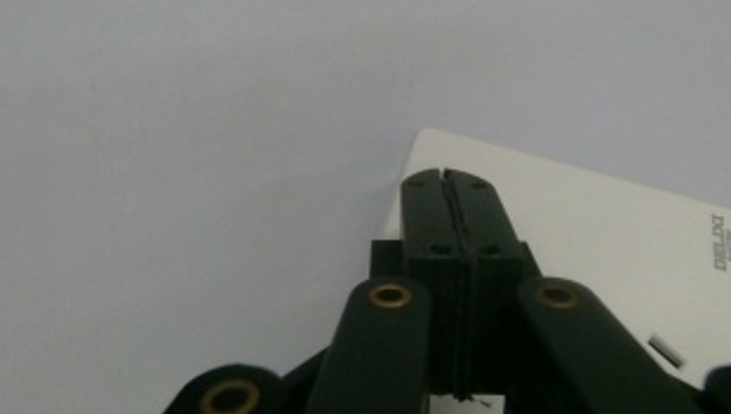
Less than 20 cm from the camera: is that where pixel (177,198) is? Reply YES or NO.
YES

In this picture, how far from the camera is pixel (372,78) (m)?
0.173 m

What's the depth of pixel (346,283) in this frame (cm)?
13.8 cm

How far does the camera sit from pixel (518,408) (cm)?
7.7 cm

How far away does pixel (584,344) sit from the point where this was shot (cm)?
6.3 cm

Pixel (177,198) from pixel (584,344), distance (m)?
0.120 m

